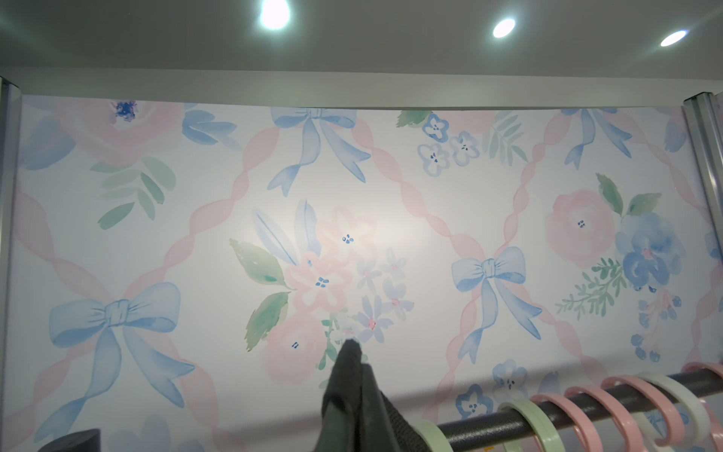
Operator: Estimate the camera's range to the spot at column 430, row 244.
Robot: 17 inches.
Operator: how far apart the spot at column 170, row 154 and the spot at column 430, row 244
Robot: 16 inches.
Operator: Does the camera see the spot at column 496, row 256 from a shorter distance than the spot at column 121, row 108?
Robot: No.
